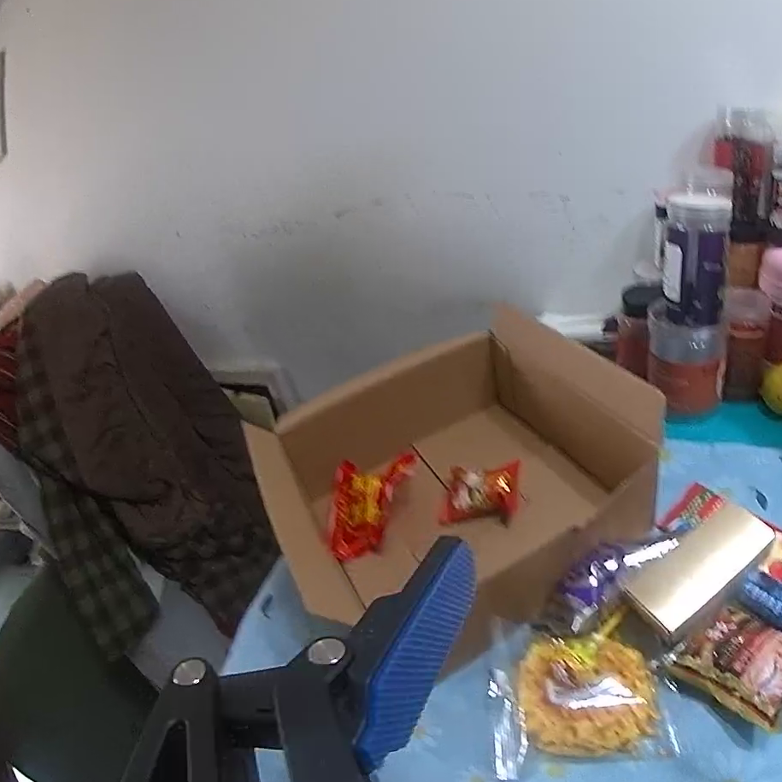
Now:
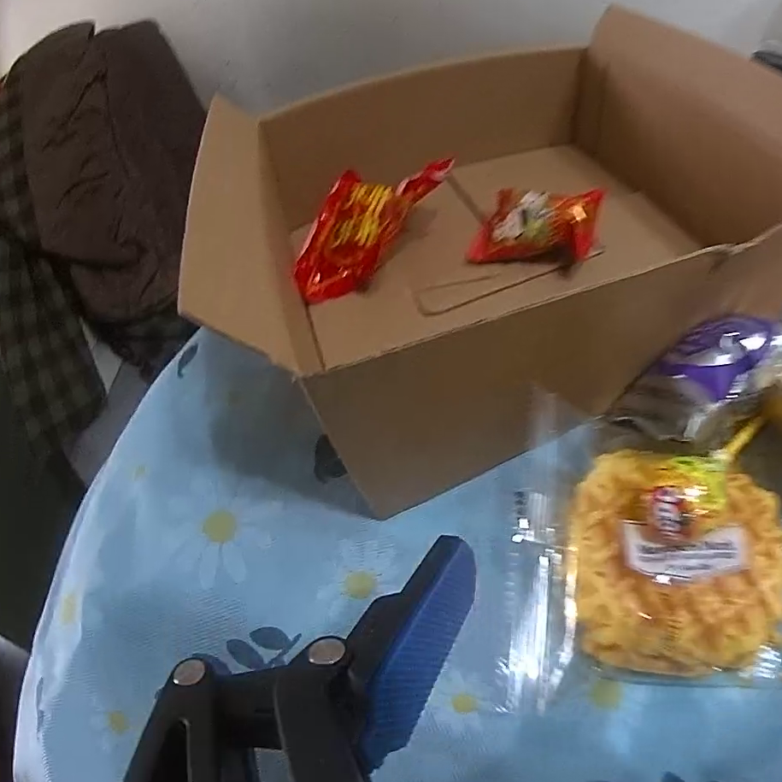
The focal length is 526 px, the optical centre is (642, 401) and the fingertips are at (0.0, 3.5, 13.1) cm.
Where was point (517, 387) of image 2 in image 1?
[481, 614]
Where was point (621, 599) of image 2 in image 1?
[550, 717]
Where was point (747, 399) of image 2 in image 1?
[612, 601]
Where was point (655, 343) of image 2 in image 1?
[556, 574]
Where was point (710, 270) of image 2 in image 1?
[574, 534]
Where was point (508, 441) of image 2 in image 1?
[480, 644]
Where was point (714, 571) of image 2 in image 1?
[599, 698]
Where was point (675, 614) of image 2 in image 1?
[580, 722]
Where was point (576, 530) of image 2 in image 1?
[522, 685]
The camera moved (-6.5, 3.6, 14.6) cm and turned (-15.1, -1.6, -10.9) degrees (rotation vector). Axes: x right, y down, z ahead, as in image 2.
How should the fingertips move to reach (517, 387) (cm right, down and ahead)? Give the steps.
In image 1: (481, 614)
Lens distortion: too large to triangulate
Estimated depth ≈ 16.7 cm
Right of the camera = (x - centre x) * depth / focal length = (517 - 642) * 16.7 / 526 = -4.0 cm
Down from the camera = (y - centre y) * depth / focal length = (387 - 401) * 16.7 / 526 = -0.4 cm
Offset = (right, down, depth) - fingertips = (-4.0, -0.4, 16.7) - (0.0, 3.5, 13.1) = (-4.0, -3.9, 3.6) cm
Would the fingertips close on that exact spot? no
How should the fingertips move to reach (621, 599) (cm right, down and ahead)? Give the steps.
In image 1: (550, 717)
Lens distortion: too large to triangulate
Estimated depth ≈ 15.0 cm
Right of the camera ≈ -0.6 cm
Down from the camera ≈ 5.9 cm
Offset = (right, down, depth) - fingertips = (-0.6, 5.9, 15.0) - (0.0, 3.5, 13.1) = (-0.6, 2.4, 1.9) cm
Would the fingertips close on that exact spot? no
